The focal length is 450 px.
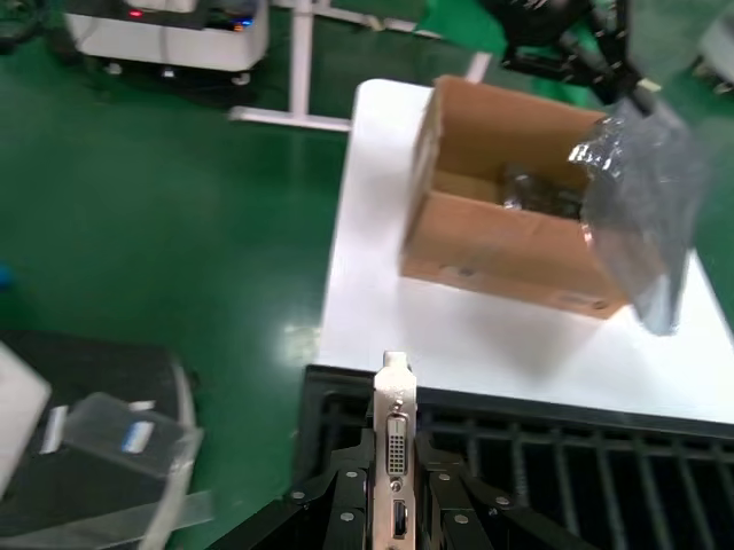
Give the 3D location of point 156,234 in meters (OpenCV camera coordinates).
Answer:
(-0.691, -0.142, 1.452)

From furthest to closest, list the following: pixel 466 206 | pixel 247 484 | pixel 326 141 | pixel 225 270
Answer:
pixel 326 141, pixel 225 270, pixel 247 484, pixel 466 206

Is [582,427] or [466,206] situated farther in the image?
[466,206]

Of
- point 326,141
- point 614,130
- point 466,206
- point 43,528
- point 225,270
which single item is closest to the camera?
point 614,130

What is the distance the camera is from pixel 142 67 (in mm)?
1911

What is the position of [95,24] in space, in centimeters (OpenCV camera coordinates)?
(-101.9, -94.5, 165.4)

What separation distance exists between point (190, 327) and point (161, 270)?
0.743 feet

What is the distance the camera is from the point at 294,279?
1.45 metres

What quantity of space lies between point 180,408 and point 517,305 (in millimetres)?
697

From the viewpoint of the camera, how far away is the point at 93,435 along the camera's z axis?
2.747 ft

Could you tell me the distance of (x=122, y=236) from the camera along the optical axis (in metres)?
1.43

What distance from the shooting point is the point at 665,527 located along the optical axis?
14.35 inches

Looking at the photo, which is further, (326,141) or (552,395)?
(326,141)

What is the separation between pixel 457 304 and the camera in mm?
615

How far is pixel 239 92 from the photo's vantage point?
6.342ft

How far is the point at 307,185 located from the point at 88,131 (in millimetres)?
846

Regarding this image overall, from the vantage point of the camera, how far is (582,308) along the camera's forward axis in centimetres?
62.5

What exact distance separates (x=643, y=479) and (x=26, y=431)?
97.1cm

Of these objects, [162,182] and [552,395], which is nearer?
[552,395]

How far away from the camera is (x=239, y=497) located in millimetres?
1050

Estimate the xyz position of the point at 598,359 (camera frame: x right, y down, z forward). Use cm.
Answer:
(30.8, 10.9, 60.1)

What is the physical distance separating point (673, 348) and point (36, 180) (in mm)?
1833

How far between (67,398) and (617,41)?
1.04 meters
